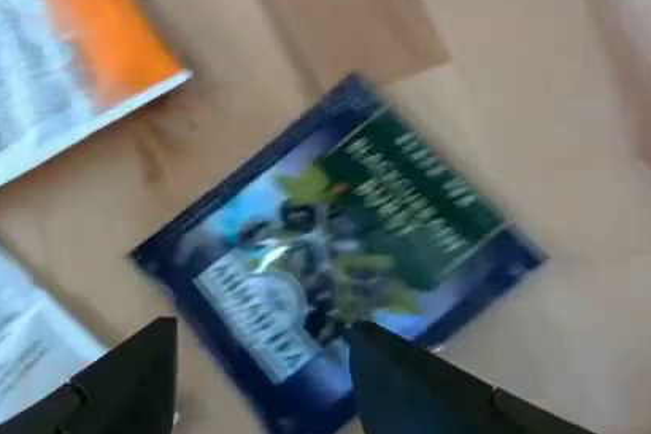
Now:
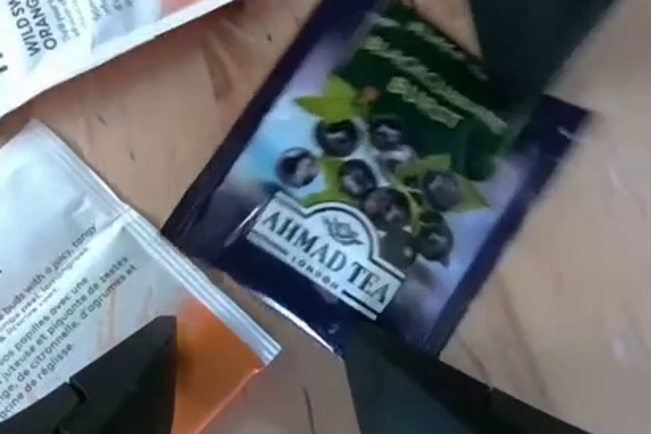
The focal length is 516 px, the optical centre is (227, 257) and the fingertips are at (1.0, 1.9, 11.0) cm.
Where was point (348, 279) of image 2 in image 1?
[269, 339]
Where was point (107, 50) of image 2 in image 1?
[48, 149]
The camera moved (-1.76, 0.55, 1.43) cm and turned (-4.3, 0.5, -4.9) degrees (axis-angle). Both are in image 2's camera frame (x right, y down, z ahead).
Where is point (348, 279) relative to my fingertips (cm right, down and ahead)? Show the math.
Same point in image 1: (269, 339)
Lens distortion: small
Without the rotation = (269, 339) rotated by (4.3, -0.5, 4.9) degrees = (259, 303)
Parallax in x = 259 - 348 = -89 px
Pixels from centre = 259 - 227 = 32 px
Depth = (focal length * move right - pixels from centre * move ahead) / parallax = (516 * (-1.76) - 32 * 1.43) / (-89) = (-908.16 - 45.76) / (-89) = -953.92 / (-89) = 10.7 cm
Right of the camera = (x - centre x) * depth / focal length = (348 - 227) * 10.7 / 516 = 2.5 cm
Down from the camera = (y - centre y) * depth / focal length = (279 - 257) * 10.7 / 516 = 0.5 cm
Offset = (right, down, depth) - fingertips = (2.5, 0.5, 10.7) - (1.0, 1.9, 11.0) = (1.5, -1.4, -0.3) cm
Between the fingers? maybe
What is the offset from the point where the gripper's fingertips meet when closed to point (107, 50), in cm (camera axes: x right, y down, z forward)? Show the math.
Same point in image 1: (48, 149)
Lens distortion: small
Without the rotation = (48, 149) rotated by (4.3, -0.5, 4.9) degrees = (51, 92)
Parallax in x = 51 - 107 = -56 px
Pixels from centre = 51 - 227 = -176 px
Depth = (focal length * move right - pixels from centre * move ahead) / parallax = (516 * (-1.76) - (-176) * 1.43) / (-56) = (-908.16 - (-251.68)) / (-56) = -656.48 / (-56) = 11.7 cm
Right of the camera = (x - centre x) * depth / focal length = (107 - 227) * 11.7 / 516 = -2.7 cm
Down from the camera = (y - centre y) * depth / focal length = (50 - 257) * 11.7 / 516 = -4.7 cm
Offset = (right, down, depth) - fingertips = (-2.7, -4.7, 11.7) - (1.0, 1.9, 11.0) = (-3.7, -6.6, 0.7) cm
Between the fingers? no
